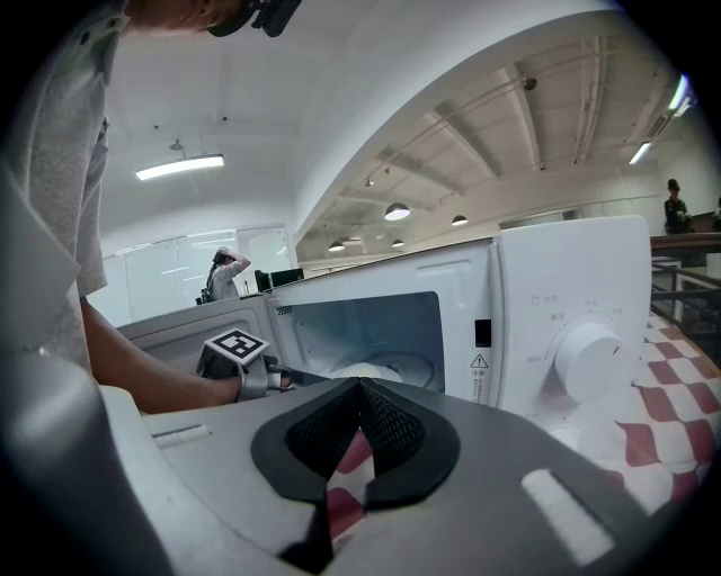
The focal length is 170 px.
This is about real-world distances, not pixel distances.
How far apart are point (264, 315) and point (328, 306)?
17.2cm

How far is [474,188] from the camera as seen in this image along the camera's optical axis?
4.088 metres

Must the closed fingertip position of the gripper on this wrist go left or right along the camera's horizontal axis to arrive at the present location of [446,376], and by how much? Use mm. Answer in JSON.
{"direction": "right", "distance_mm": 83}

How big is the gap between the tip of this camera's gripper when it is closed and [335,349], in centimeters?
34.2

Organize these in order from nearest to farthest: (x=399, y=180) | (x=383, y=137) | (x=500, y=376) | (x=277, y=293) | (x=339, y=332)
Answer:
(x=500, y=376), (x=277, y=293), (x=339, y=332), (x=383, y=137), (x=399, y=180)

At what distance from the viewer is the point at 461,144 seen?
268.6 centimetres

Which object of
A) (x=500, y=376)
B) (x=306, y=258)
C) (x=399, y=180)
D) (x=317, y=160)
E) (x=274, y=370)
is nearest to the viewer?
(x=500, y=376)

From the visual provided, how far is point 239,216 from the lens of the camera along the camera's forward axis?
262.5 cm

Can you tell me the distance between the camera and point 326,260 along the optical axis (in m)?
5.106

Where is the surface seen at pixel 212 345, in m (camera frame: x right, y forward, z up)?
(-0.185, 0.168, -0.068)

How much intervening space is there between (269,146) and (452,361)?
3.693 metres

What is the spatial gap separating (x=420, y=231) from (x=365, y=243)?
193.8cm

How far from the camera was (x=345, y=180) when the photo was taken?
177.0cm

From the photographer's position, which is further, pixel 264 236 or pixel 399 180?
pixel 399 180

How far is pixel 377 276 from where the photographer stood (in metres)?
0.154

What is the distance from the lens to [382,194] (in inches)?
165.92

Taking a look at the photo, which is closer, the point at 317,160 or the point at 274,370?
the point at 274,370

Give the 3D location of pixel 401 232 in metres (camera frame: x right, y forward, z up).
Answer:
(1.425, 5.666, 2.068)

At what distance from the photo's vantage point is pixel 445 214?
196.21 inches

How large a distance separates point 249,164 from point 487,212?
237.45 inches

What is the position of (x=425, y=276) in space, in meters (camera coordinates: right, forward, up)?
(0.051, 0.129, 0.012)

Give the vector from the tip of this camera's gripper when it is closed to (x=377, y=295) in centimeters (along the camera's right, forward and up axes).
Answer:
(2.3, 5.1, 5.0)

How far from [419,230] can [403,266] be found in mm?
6038

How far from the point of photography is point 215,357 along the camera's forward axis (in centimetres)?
17.2

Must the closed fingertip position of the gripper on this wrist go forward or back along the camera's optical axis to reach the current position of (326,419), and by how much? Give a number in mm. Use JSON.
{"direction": "back", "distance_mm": 36}

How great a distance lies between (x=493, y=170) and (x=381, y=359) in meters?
5.805

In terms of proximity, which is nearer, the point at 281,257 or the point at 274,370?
the point at 274,370
